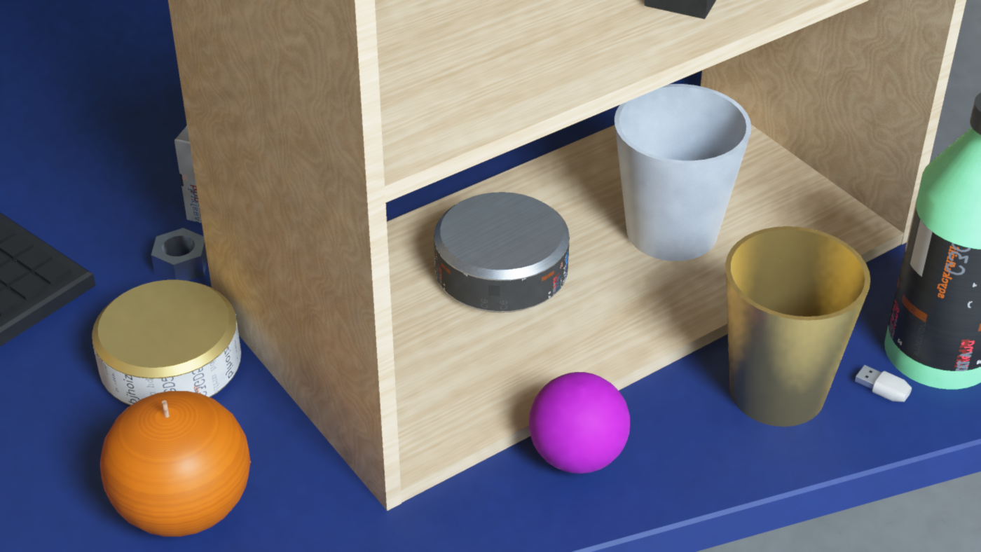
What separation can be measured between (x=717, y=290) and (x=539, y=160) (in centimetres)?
17.5

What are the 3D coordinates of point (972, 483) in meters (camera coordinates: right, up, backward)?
(0.563, -0.242, -1.864)

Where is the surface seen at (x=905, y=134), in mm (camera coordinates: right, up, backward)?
(264, 90, -1014)

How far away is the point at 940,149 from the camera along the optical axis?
2356mm

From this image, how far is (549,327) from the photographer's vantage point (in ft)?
3.223

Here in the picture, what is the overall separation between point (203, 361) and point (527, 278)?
0.201 m

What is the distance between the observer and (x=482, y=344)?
97.1 cm

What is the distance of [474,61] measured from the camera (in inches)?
32.32

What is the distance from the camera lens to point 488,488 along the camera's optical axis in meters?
0.896

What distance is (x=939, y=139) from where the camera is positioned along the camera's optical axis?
2.376 metres

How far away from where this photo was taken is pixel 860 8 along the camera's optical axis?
1005mm

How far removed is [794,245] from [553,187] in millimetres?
215

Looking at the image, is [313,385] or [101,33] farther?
[101,33]

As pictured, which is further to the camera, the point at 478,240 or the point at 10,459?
the point at 478,240

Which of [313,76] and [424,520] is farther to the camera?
[424,520]

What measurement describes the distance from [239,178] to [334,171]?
134 millimetres

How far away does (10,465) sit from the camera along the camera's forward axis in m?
0.909
